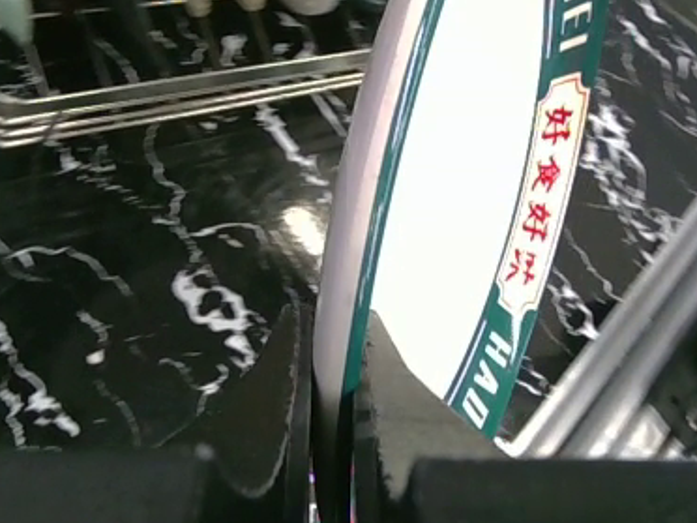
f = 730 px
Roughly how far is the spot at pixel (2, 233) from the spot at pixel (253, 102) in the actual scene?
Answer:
Approximately 6.0in.
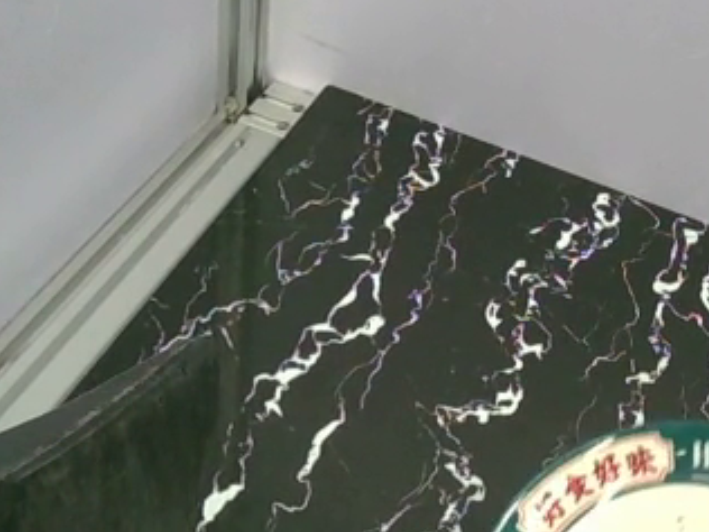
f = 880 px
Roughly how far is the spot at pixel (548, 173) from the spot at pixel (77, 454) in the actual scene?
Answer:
Approximately 26.9in.
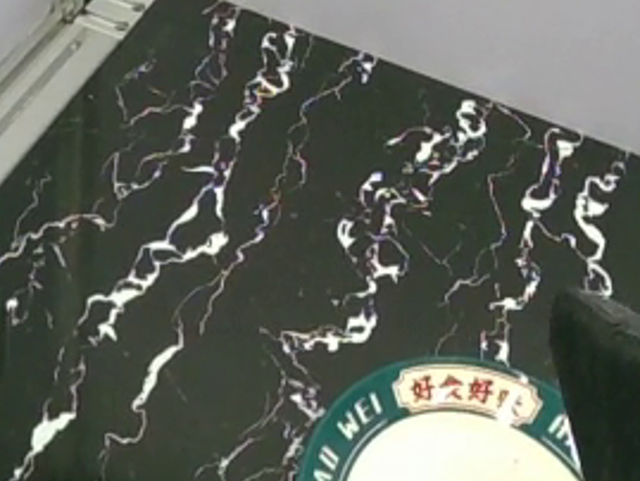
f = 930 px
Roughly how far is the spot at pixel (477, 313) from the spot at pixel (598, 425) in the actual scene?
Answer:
Approximately 18.6in.
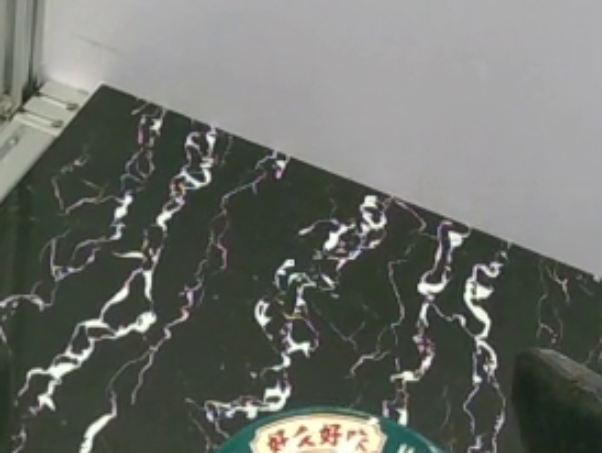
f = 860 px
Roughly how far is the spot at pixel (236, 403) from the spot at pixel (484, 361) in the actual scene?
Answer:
Approximately 8.2in.
